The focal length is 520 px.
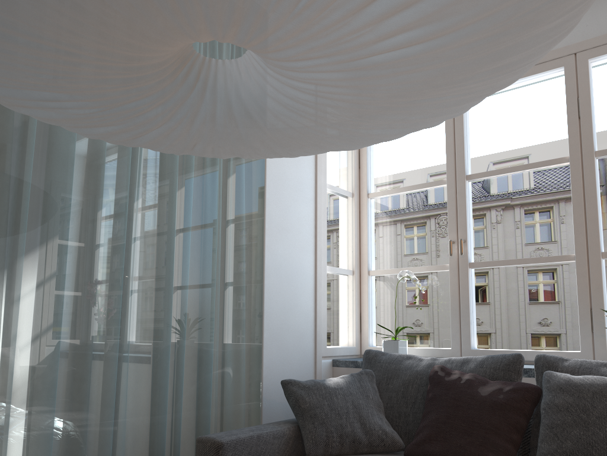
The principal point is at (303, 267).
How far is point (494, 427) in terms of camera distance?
2067 millimetres

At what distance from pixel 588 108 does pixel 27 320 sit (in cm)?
283

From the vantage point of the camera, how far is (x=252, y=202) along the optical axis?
277 cm

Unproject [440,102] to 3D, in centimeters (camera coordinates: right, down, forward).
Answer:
(30, -36, 116)

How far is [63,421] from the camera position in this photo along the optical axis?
75.1 inches

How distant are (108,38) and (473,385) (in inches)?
76.6

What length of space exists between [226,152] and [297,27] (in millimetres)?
650

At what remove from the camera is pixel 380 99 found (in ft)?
3.56

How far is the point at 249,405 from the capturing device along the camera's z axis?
104 inches

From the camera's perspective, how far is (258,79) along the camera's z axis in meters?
1.10

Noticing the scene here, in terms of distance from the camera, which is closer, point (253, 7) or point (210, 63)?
point (253, 7)

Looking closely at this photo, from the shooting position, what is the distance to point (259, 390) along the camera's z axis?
2716mm

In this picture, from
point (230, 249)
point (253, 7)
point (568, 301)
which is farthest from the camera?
point (568, 301)

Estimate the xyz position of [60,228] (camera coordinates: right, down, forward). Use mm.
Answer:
(-906, -146, 1951)

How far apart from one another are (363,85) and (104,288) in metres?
1.46

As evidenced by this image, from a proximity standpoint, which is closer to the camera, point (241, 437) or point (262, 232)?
point (241, 437)

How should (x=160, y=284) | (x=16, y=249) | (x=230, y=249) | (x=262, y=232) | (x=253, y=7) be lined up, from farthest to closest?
(x=262, y=232)
(x=230, y=249)
(x=160, y=284)
(x=16, y=249)
(x=253, y=7)

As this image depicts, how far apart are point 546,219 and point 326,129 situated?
60194 millimetres

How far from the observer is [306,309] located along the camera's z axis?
3.07 meters

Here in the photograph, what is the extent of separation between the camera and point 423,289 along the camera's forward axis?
3.11 metres

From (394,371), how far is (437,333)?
61.8 m

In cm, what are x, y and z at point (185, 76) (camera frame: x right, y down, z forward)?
(-25, -40, 109)

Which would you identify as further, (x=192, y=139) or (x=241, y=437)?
(x=241, y=437)
